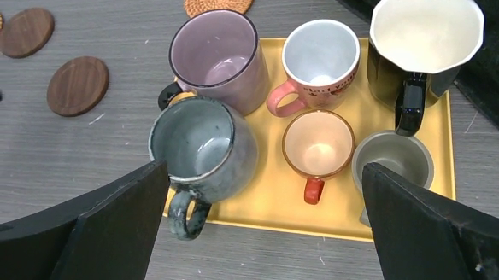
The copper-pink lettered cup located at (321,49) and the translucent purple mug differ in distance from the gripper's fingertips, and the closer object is the copper-pink lettered cup.
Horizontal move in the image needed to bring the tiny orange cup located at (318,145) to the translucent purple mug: left.
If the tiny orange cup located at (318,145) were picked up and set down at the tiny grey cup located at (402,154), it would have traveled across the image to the right.
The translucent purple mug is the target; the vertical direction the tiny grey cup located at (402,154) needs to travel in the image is up.
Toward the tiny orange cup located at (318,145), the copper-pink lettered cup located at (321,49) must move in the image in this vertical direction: down.
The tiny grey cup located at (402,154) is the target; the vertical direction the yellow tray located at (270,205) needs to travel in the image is up.
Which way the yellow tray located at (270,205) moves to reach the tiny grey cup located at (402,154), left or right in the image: right.
